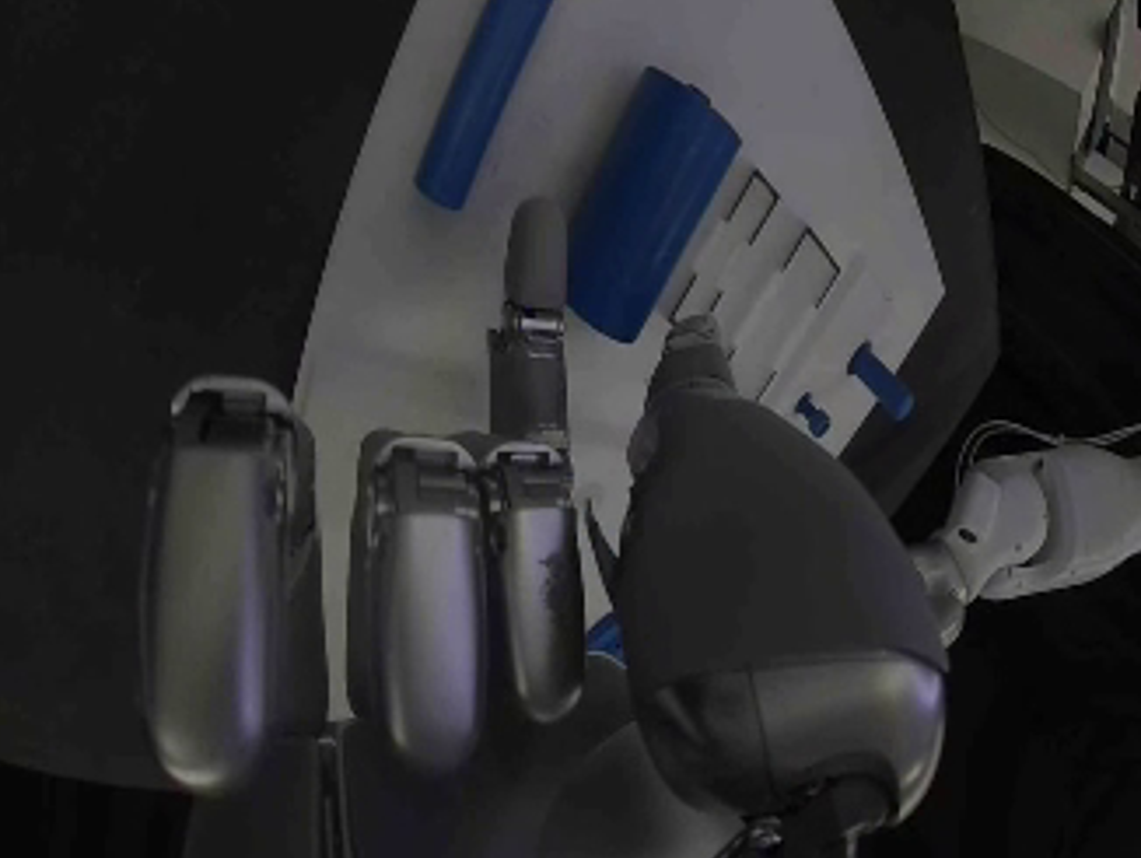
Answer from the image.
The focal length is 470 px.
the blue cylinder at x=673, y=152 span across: 30 millimetres.
